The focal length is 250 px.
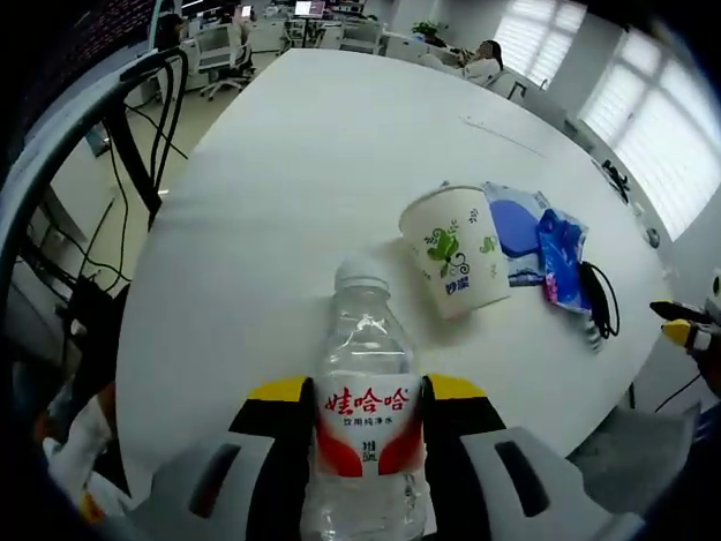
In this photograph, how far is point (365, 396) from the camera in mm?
93

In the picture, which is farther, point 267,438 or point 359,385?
point 359,385

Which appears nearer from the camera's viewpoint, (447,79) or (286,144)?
(286,144)

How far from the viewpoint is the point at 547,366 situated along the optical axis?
17.1 centimetres

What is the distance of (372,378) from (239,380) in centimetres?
9.3

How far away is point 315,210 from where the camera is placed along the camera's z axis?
210 mm

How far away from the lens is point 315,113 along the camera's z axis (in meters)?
0.31

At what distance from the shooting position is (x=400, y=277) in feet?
0.63

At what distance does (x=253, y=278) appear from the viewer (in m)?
0.17

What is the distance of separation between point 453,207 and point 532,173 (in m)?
0.38

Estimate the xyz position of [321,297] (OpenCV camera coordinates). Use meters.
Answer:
(-0.028, 0.019, 0.172)

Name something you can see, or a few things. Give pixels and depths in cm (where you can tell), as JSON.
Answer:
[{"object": "white table", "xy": [301, 168], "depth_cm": 23.6}, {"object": "paper cup", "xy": [457, 261], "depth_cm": 14.3}, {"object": "clear water bottle", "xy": [362, 411]}]

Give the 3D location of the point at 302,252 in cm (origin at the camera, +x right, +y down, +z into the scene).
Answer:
(-4.5, -1.4, 18.8)

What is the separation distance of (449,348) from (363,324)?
0.266 feet

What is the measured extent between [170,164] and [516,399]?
206.1 centimetres

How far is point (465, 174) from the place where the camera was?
0.29 m

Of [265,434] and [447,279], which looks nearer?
[265,434]

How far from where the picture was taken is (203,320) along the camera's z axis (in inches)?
5.76
